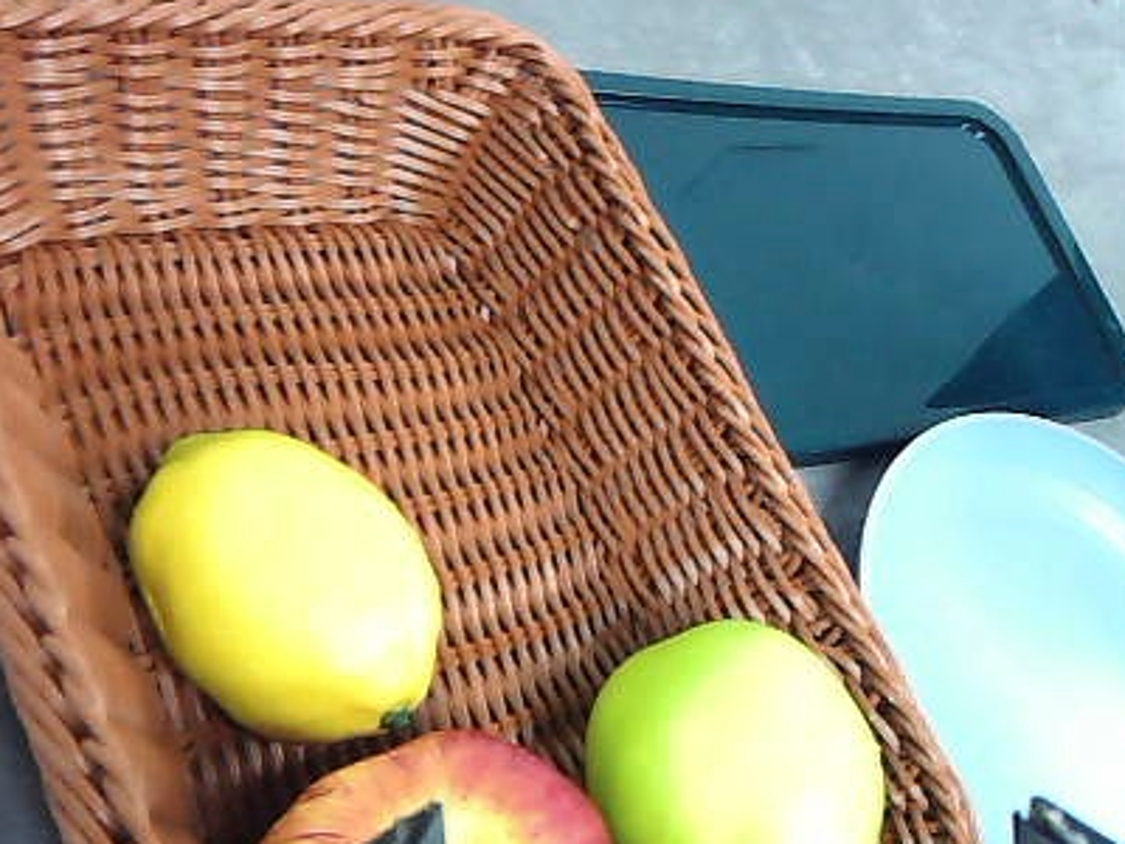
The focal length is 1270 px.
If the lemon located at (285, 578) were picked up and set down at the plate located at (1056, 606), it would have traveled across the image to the right.
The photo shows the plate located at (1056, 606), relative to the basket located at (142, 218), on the right.
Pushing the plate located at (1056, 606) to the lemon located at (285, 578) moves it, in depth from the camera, closer
